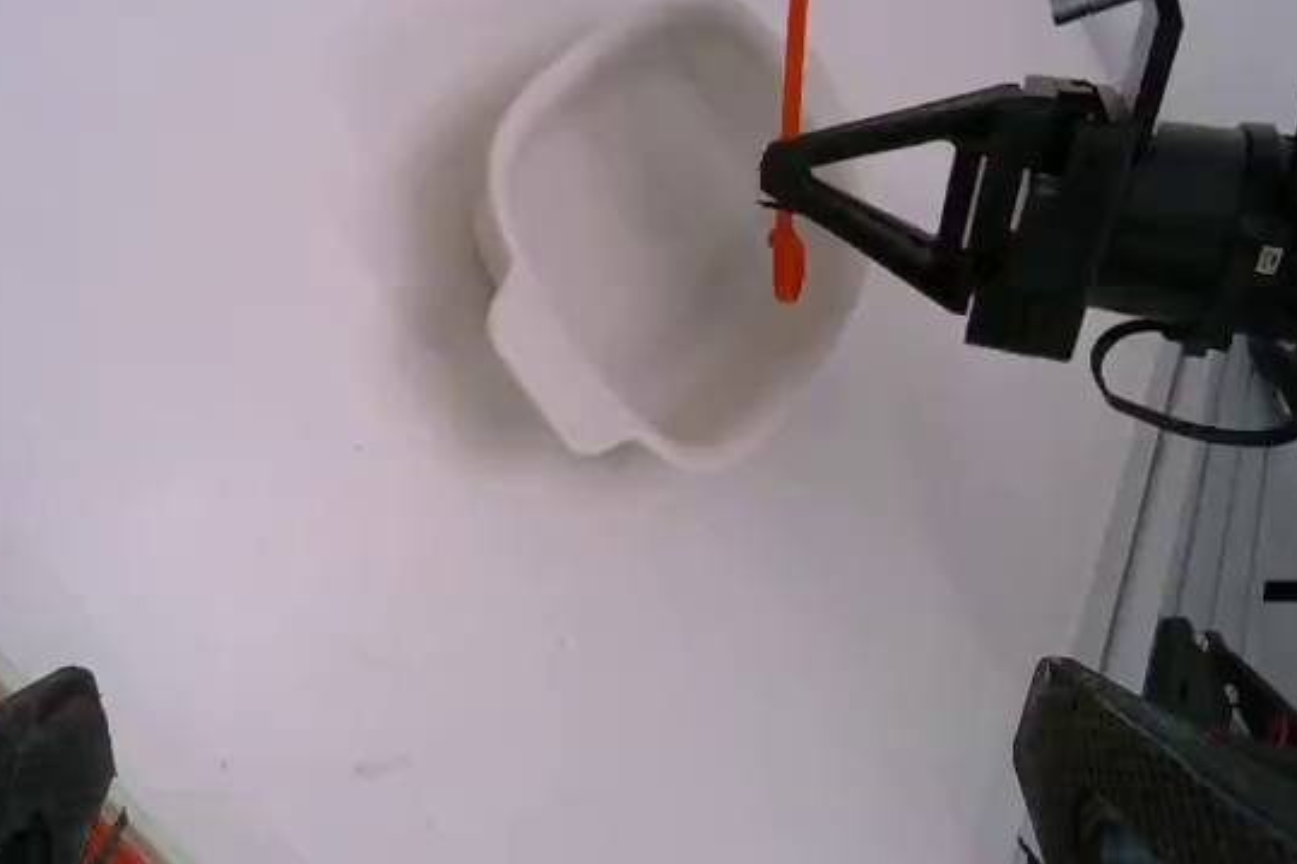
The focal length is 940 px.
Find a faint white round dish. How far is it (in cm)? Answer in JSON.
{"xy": [641, 328], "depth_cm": 36.1}
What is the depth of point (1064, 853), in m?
0.086
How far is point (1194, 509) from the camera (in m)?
0.608
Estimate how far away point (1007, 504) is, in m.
0.513
